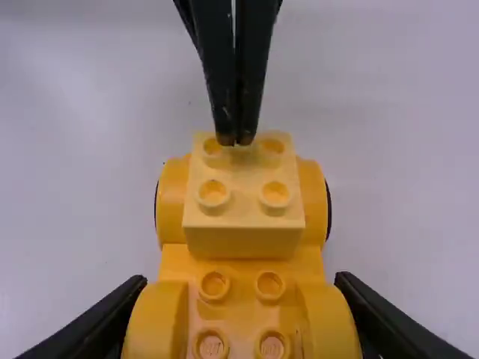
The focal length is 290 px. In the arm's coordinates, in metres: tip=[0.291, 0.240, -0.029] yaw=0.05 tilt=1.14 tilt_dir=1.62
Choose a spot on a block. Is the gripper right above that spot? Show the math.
Block: at (244, 206)
Spot straight below the gripper: (242, 290)
Gap right in the image ≈ 0.001 m
Gap up in the image ≈ 0.013 m
Image right, in the arm's axes = (cos(yaw), sin(yaw)) = (cos(0.05), sin(0.05)) = (0.999, 0.050)
Image up, in the arm's axes = (-sin(yaw), cos(yaw)) = (-0.050, 0.999)
Move = gap right × image right + gap up × image up = 0.001 × (0.999, 0.050) + 0.013 × (-0.050, 0.999) = (0.000, 0.013) m
New position = tip + move = (0.291, 0.240) + (0.000, 0.013) = (0.291, 0.253) m
Length of the move = √(0.000² + 0.013²) = 0.013 m
Lined up (within 0.02 m)? 0.013 < 0.02, so yes
